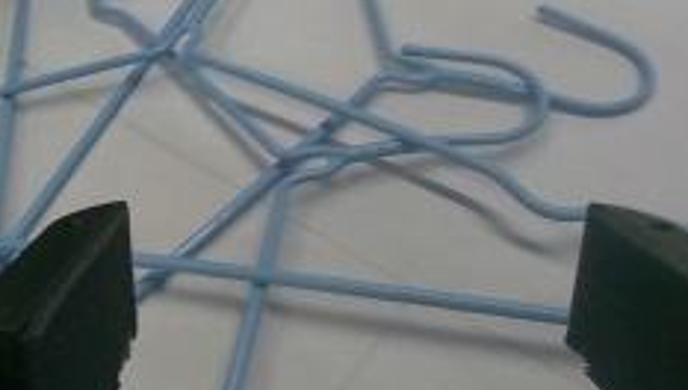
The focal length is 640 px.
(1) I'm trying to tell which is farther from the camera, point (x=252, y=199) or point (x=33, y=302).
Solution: point (x=252, y=199)
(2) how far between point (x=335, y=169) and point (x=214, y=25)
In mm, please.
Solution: 106mm
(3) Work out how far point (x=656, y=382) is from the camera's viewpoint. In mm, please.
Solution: 83mm
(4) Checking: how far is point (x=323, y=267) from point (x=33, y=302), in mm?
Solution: 135mm
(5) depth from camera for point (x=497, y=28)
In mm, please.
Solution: 277mm
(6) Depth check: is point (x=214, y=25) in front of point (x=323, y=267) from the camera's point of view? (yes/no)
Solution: no
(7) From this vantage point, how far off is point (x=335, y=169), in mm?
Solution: 223mm
